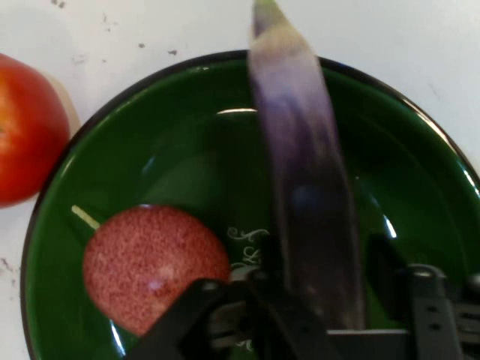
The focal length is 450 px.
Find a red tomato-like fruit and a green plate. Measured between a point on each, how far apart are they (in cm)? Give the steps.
Red tomato-like fruit: at (34, 120), depth ~ 20.4 cm
Green plate: at (175, 142), depth ~ 23.9 cm
Gap across the image ~ 5.8 cm
Depth gap = 23.9 - 20.4 = 3.5 cm
Distance = sqrt(gap across the image**2 + depth gap**2) = sqrt(5.8**2 + 3.5**2) = 6.8 cm
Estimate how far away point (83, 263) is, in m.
0.196
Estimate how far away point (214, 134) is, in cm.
23.8
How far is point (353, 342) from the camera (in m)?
0.106
